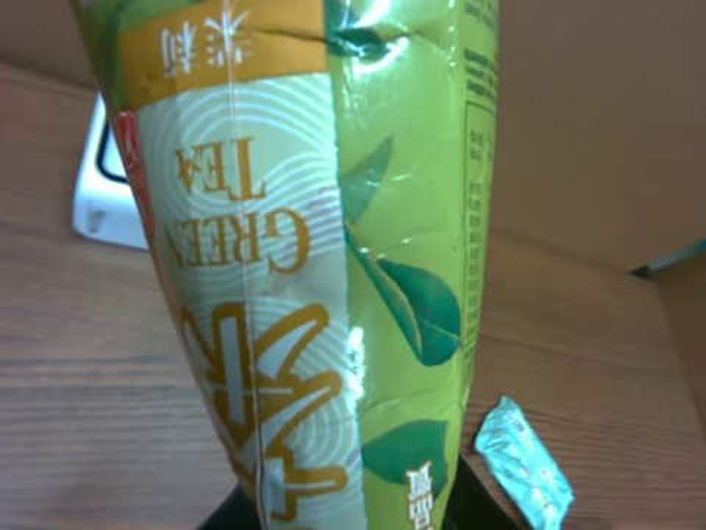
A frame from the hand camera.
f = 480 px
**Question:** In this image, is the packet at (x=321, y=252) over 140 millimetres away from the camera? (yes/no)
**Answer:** No.

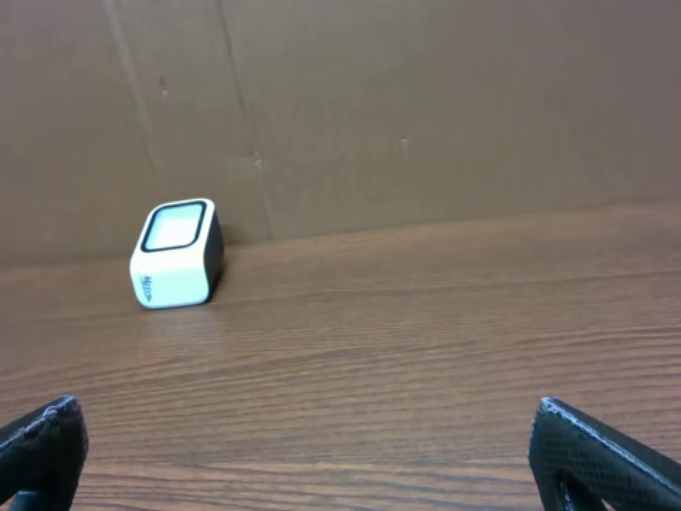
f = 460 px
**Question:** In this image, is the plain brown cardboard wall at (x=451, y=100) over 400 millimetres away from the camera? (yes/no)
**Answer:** Yes.

